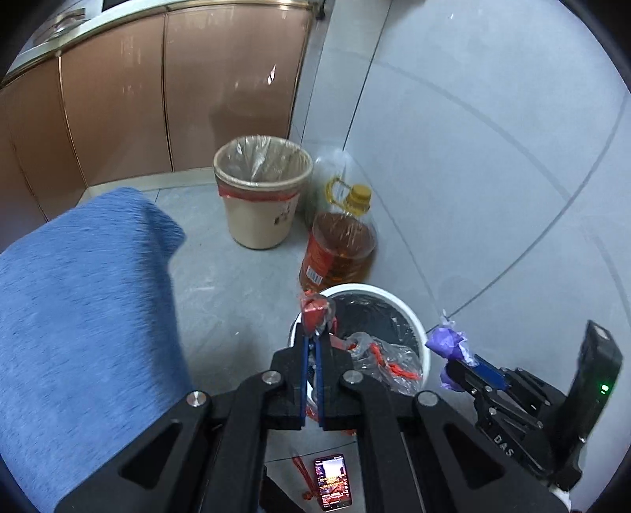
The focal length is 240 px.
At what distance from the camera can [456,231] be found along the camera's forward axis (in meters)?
0.347

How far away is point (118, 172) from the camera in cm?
70.5

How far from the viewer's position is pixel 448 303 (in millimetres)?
372

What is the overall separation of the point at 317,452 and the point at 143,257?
0.566 m

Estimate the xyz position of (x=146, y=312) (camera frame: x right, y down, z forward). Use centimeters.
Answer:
(-12.0, 3.4, 14.4)

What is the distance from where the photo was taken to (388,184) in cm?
52.1

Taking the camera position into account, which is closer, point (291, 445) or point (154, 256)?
point (154, 256)

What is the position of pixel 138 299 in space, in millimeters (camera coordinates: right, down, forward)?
(-128, 25, 144)

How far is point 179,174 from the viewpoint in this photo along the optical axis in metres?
0.829

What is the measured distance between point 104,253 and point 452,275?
18.42 inches

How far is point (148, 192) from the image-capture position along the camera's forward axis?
835mm

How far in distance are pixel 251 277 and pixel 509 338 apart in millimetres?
662

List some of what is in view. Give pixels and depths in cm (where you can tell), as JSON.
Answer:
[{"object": "white trash bin", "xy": [411, 317], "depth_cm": 42.2}, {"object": "phone", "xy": [333, 487]}, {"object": "blue-covered table", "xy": [79, 315]}, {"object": "clear liner", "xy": [260, 193]}]

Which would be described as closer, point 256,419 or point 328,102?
point 256,419

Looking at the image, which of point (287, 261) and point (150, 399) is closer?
point (150, 399)

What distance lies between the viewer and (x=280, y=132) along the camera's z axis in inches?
32.11

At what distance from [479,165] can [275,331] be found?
1.963ft

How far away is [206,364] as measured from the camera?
54.0cm
